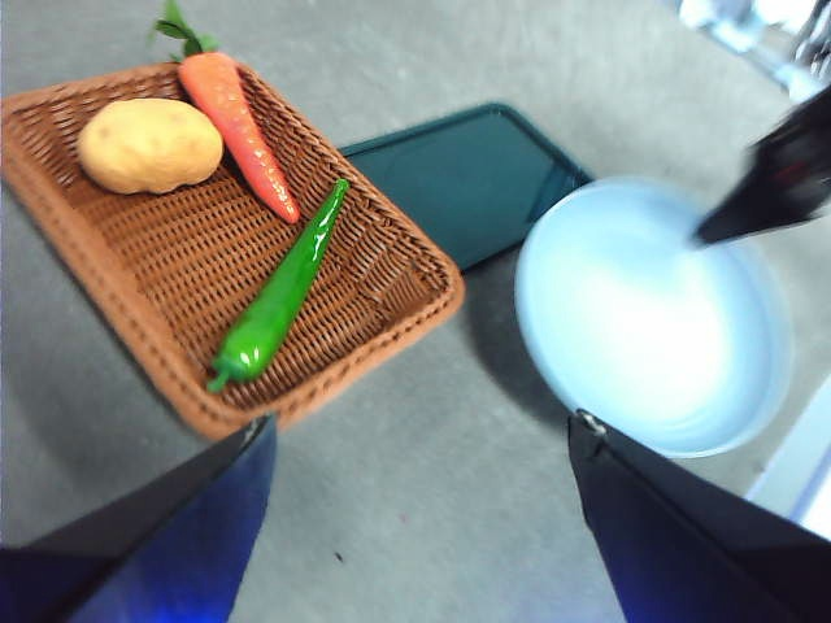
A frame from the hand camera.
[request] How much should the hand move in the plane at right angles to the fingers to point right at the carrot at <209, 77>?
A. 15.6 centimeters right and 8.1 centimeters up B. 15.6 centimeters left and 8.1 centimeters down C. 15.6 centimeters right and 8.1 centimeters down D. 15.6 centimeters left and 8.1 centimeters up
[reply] D
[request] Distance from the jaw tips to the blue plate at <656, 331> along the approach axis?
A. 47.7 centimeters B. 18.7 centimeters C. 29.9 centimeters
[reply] C
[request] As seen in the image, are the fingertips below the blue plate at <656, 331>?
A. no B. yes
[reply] B
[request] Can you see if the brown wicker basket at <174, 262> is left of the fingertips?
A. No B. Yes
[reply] B
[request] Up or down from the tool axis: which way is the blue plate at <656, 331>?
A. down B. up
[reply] A
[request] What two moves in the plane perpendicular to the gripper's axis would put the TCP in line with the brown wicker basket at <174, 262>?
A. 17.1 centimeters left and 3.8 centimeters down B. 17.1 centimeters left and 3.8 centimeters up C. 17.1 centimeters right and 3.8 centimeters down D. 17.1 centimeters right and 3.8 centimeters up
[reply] A
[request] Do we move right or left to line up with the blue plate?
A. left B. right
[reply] B
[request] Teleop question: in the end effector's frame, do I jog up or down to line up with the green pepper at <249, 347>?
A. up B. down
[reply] B
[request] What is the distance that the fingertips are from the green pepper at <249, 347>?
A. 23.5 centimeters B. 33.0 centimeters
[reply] A
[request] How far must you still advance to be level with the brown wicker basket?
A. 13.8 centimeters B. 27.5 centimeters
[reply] B
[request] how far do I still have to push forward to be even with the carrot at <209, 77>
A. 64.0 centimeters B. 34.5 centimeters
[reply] B
